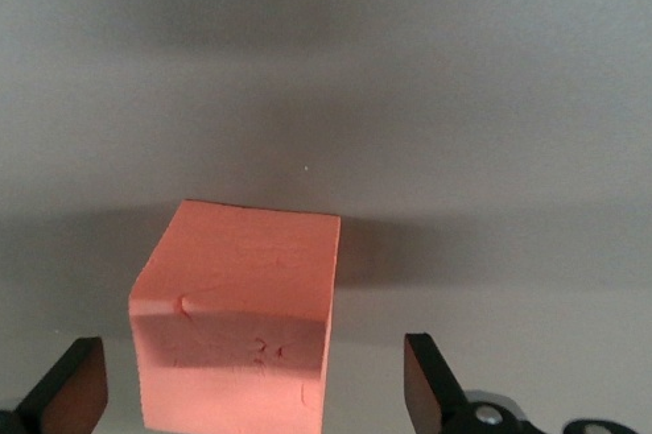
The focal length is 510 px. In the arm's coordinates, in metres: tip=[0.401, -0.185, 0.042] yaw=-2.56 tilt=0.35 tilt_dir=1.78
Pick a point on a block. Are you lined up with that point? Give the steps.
Block: at (230, 298)
Where the gripper would land: (257, 360)
Offset right in the picture ≈ -0.007 m
Offset up in the picture ≈ 0.026 m
Picture right, in the arm's axes = (cos(yaw), sin(yaw)) = (cos(-2.56), sin(-2.56)) = (-0.836, -0.549)
Picture up, in the arm's axes = (-sin(yaw), cos(yaw)) = (0.549, -0.836)
Move = offset right × picture right + offset up × picture up = -0.007 × (-0.836, -0.549) + 0.026 × (0.549, -0.836) = (0.020, -0.018) m
New position = tip + move = (0.401, -0.185) + (0.020, -0.018) = (0.421, -0.203) m
Length of the move = √(0.020² + (-0.018)²) = 0.027 m
Lined up (within 0.02 m)? 0.027 ≥ 0.02, so no
